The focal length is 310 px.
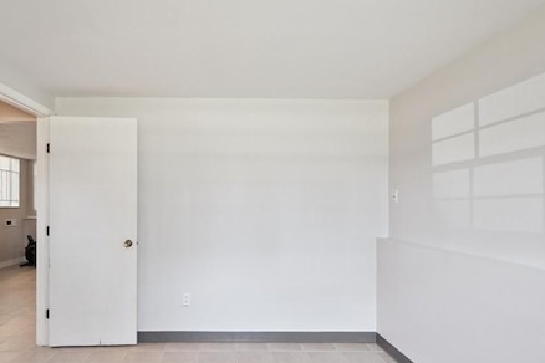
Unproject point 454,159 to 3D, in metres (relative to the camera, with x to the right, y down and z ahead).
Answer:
(1.15, -0.13, 2.24)

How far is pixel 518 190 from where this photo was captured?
71.0 inches

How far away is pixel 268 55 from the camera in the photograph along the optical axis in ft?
6.66

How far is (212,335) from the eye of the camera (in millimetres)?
2616

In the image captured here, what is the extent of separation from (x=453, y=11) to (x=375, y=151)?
1398 millimetres

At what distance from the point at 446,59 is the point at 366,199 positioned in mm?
1218

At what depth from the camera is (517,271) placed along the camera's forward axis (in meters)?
1.71

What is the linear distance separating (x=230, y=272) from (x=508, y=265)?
6.14 feet

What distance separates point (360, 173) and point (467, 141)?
94 cm

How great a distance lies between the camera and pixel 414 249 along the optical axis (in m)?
2.45

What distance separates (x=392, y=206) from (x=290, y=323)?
139 cm

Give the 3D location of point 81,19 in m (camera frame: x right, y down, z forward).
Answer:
(-0.99, -0.83, 1.50)

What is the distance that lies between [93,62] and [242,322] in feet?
7.85

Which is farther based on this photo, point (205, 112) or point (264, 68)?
point (205, 112)

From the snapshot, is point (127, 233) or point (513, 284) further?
point (127, 233)

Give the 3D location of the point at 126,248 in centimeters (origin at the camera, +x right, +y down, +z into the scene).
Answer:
(-126, 57, 242)

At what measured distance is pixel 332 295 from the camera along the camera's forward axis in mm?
2847

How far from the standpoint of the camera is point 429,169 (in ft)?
8.12

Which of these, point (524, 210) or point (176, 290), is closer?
point (524, 210)

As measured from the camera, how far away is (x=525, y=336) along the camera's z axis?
164 cm

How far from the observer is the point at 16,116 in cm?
283
